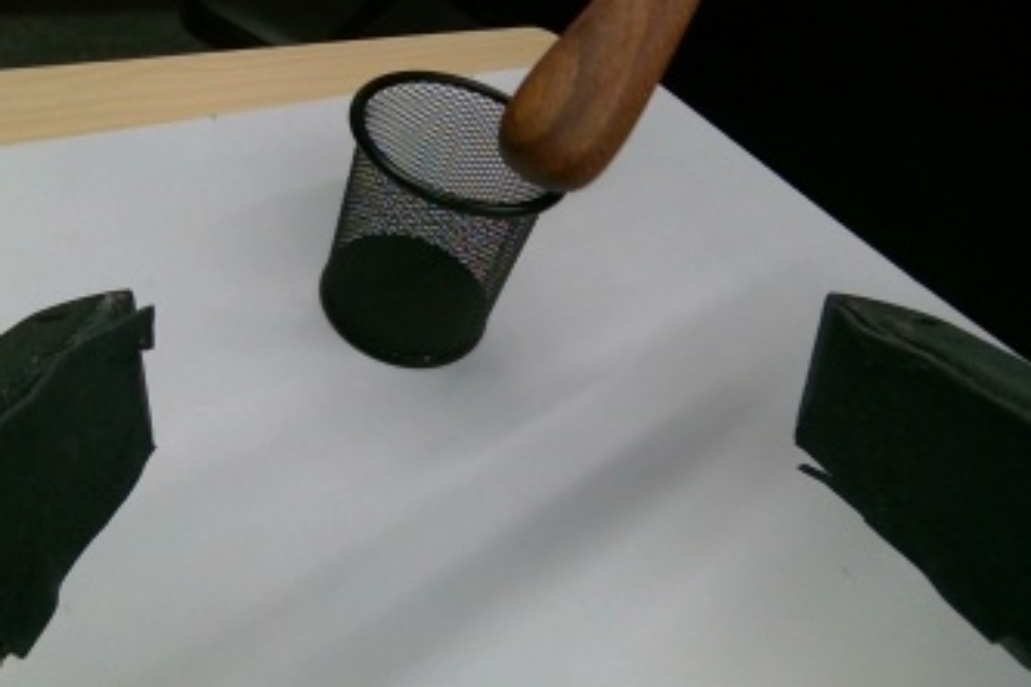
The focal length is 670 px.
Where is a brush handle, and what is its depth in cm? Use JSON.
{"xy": [577, 103], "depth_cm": 15.7}
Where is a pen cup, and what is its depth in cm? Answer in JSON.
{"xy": [441, 208], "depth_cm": 23.8}
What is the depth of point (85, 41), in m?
1.496
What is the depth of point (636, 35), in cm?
16.0
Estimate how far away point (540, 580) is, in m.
0.255
